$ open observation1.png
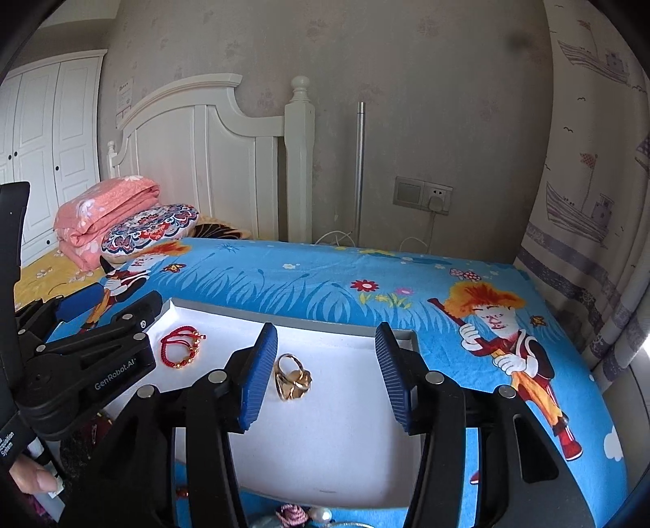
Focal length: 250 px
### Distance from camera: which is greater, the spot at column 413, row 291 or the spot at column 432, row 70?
Looks like the spot at column 432, row 70.

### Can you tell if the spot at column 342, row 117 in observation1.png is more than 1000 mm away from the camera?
No

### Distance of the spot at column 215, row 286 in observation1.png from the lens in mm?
The depth is 355 mm.

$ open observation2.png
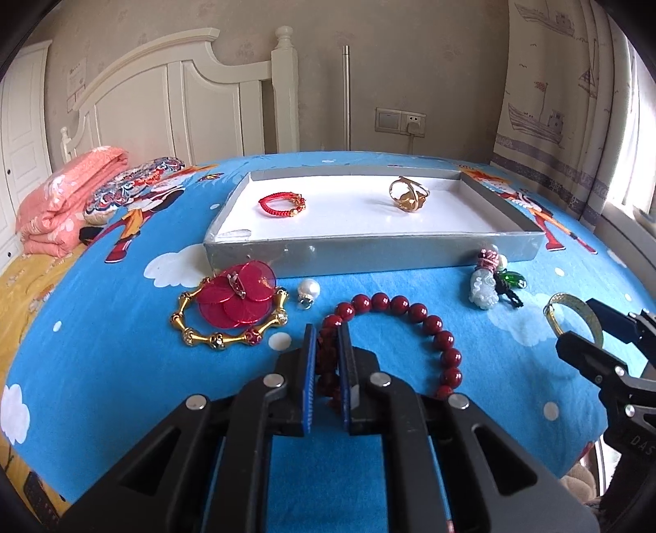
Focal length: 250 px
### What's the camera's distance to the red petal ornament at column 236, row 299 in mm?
Approximately 132 mm.

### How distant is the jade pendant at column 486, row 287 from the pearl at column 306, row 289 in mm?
About 121 mm.

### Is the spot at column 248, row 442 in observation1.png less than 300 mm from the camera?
Yes

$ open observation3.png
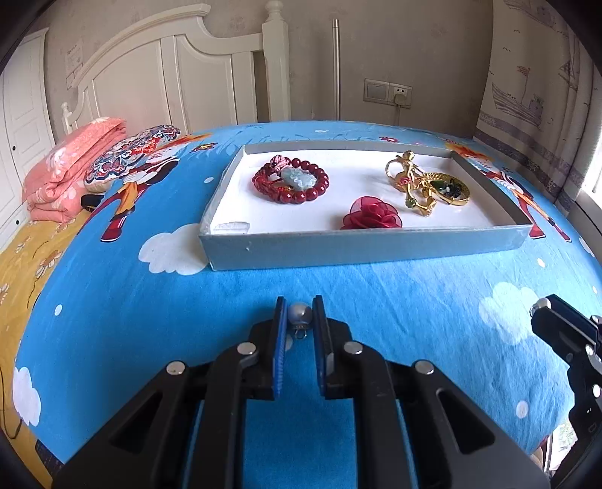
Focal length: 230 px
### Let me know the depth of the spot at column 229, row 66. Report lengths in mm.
613 mm or so.

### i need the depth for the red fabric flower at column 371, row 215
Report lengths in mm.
About 159 mm from the camera.

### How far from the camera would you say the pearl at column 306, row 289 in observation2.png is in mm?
I'd estimate 152 mm.

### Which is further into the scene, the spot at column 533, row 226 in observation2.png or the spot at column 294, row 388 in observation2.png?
The spot at column 533, row 226 in observation2.png lies farther out.

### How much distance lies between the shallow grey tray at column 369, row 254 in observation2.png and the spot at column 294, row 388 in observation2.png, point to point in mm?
roughly 110 mm

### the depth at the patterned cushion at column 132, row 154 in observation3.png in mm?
It's 480 mm away.

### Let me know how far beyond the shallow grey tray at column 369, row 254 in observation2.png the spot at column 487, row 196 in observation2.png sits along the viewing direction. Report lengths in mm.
91 mm, approximately.

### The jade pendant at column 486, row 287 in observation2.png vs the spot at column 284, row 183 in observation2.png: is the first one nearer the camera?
Yes

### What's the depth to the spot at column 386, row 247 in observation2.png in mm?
About 164 mm.

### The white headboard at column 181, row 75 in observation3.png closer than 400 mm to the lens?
No

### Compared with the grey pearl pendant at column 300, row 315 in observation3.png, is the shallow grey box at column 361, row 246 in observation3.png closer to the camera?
No

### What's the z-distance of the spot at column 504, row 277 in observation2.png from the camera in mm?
Estimated at 160 mm.

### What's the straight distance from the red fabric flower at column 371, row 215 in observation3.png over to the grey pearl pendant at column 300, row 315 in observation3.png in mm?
It's about 87 mm.

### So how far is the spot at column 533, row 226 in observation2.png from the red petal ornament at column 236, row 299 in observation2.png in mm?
Roughly 269 mm.

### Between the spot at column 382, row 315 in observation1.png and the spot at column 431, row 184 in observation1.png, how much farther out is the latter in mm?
Close to 355 mm.

